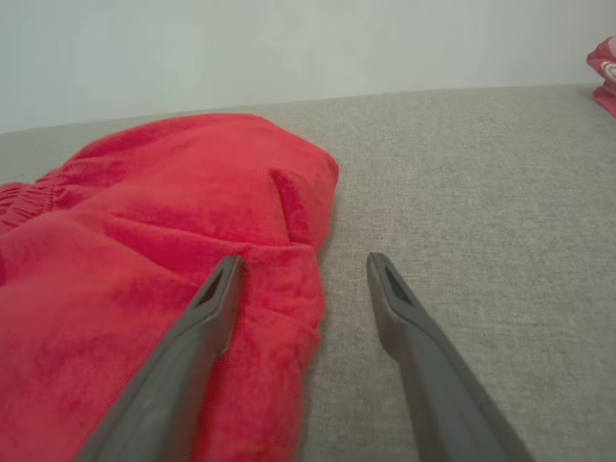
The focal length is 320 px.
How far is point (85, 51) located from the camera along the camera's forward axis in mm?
492

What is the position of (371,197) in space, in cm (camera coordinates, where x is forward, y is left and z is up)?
(16.8, -3.4, 1.7)

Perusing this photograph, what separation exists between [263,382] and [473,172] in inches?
6.19

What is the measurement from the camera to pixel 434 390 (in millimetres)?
61

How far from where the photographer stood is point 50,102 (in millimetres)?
551

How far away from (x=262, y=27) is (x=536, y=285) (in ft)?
1.50

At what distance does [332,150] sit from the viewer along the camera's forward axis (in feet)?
0.70

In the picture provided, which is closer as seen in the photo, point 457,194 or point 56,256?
point 56,256

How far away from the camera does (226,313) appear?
8.7 cm

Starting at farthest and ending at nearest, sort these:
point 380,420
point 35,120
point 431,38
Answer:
point 35,120 → point 431,38 → point 380,420

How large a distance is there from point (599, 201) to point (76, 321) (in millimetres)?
219

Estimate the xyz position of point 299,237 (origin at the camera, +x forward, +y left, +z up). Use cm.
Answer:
(11.9, 0.3, -0.3)

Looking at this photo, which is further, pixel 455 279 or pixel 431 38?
pixel 431 38

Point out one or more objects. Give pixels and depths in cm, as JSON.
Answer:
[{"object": "garment", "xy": [128, 256], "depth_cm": 10.4}]

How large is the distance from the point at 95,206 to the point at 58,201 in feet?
0.12

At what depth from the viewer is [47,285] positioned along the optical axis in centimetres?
9.7

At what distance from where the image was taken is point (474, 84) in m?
0.43

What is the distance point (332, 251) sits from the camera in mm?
142
